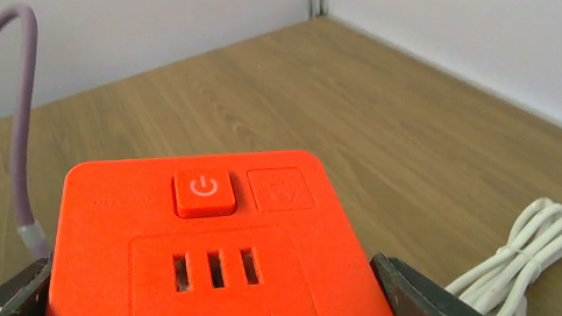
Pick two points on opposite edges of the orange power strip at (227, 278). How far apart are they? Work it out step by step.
Physical size ≈ 5.6 cm
Opposite edges: (51, 278), (375, 278)
Size in the image = 375 − 51 = 324 px
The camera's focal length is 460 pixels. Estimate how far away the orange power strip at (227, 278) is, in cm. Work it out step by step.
Depth = focal length × physical size ÷ size in the image = 460 × 5.6 ÷ 324 = 8.0 cm
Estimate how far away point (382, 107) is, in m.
0.564
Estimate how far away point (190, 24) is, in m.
0.790
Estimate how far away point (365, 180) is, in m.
0.462
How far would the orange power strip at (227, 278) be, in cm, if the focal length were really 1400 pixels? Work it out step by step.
Depth = focal length × physical size ÷ size in the image = 1400 × 5.6 ÷ 324 = 24.2 cm
